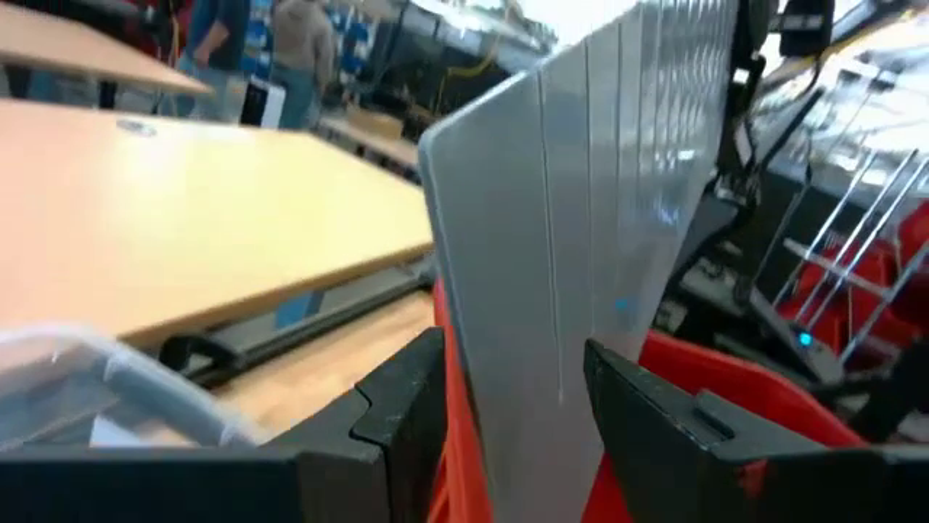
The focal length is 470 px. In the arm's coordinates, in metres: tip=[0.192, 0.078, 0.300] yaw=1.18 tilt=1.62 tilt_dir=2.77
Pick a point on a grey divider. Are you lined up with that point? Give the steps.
Grey divider: at (566, 166)
Spot straight below the gripper: (511, 348)
Gap right in the picture ≈ 0.000 m
Gap up in the picture ≈ 0.027 m
Picture right, in the arm's axes = (cos(yaw), sin(yaw)) = (cos(1.18), sin(1.18)) = (0.381, 0.925)
Picture up, in the arm's axes = (-sin(yaw), cos(yaw)) = (-0.925, 0.381)
Move = gap right × picture right + gap up × picture up = 0.000 × (0.381, 0.925) + 0.027 × (-0.925, 0.381) = (-0.025, 0.010) m
Goal = tip + move = (0.192, 0.078) + (-0.025, 0.010) = (0.167, 0.088) m
Length of the move = √((-0.025)² + 0.010²) = 0.027 m
Lined up (within 0.02 m)? 0.027 ≥ 0.02, so no
